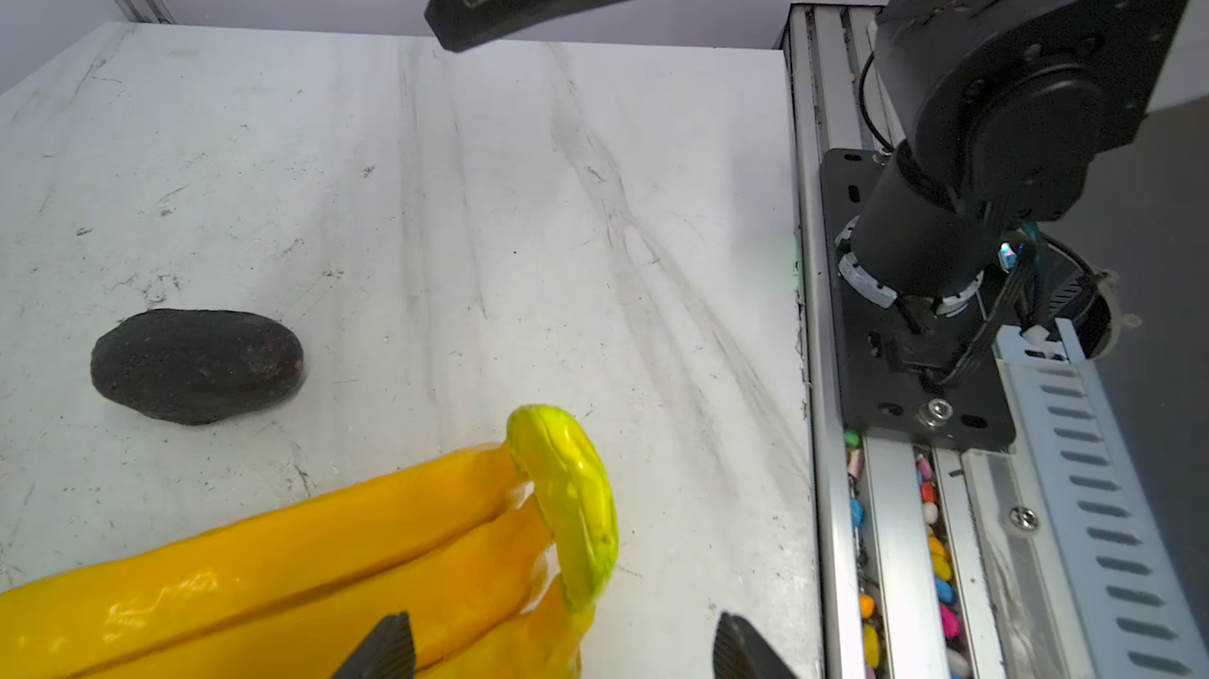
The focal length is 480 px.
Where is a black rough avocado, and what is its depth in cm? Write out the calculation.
Pixel: (194, 366)
Edge pixels: (195, 424), (198, 310)
Size in the image = √((198 − 195)² + (424 − 310)²) = 114 px
Physical size ≈ 5.2 cm
Depth = focal length × physical size ÷ size in the image = 480 × 5.2 ÷ 114 = 21.9 cm
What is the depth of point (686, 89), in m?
0.386
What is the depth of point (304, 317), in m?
0.285
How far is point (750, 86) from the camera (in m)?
0.382
